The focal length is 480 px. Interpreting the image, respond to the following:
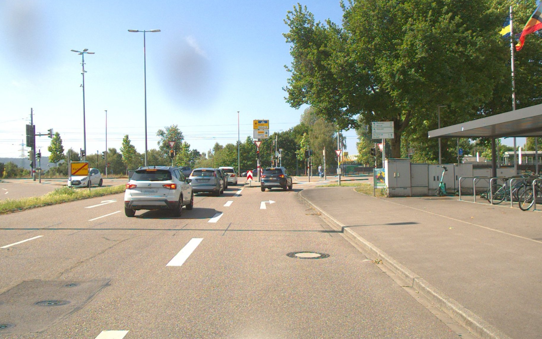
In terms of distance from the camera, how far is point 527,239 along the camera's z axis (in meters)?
8.78

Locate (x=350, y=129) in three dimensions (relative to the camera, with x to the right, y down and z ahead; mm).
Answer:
(5122, -2476, 30928)

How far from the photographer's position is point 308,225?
43.0ft

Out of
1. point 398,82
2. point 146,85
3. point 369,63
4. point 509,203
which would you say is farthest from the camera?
point 146,85

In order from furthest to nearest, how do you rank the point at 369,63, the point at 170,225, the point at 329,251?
the point at 369,63, the point at 170,225, the point at 329,251

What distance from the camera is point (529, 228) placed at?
10.1 metres

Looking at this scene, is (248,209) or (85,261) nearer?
(85,261)

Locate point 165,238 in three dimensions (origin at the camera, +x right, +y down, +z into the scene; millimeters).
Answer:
(-2328, 1444, 10646)

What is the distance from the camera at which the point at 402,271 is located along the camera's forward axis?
7.05 meters

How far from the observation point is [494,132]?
1742 centimetres

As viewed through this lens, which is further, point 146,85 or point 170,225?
point 146,85

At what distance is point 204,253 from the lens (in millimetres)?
8812

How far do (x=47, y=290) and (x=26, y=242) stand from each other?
4489mm

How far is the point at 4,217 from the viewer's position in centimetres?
1524

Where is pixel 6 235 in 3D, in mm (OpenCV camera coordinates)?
(-6116, 1458, 11193)

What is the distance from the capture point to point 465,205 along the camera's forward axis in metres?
15.4

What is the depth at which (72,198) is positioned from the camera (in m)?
22.1

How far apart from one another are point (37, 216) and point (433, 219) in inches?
474

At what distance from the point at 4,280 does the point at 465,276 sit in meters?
6.29

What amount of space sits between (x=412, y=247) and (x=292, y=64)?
19575 millimetres

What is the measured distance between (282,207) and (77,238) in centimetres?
946

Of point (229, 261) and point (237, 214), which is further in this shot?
point (237, 214)

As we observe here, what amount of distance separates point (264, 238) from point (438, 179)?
12.9m
